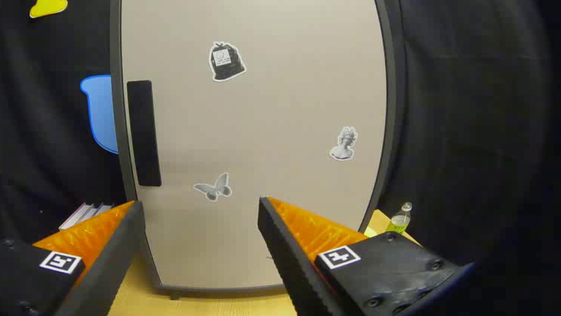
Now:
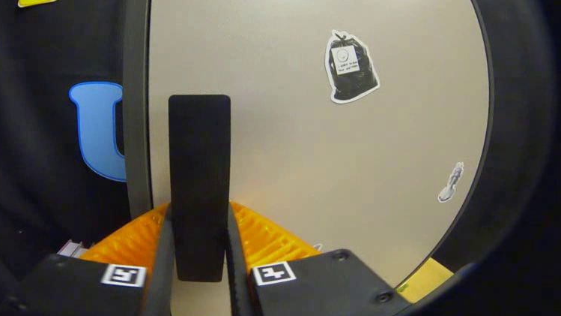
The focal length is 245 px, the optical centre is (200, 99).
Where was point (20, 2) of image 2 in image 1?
[31, 13]
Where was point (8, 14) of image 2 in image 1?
[21, 24]
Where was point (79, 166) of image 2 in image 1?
[92, 146]
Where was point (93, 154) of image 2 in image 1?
[102, 135]
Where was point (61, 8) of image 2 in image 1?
[66, 16]
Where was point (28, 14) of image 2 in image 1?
[39, 23]
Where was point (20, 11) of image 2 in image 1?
[32, 21]
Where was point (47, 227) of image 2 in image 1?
[66, 203]
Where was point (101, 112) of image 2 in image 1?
[105, 99]
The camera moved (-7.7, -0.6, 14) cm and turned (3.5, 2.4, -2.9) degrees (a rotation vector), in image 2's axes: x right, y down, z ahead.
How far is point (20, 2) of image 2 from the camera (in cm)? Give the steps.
Match in image 1: (31, 13)
Lens distortion: too large to triangulate
Depth by eye ≈ 55.6 cm
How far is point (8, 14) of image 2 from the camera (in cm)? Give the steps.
Match in image 1: (21, 24)
Lens distortion: too large to triangulate
Depth by eye ≈ 55.2 cm
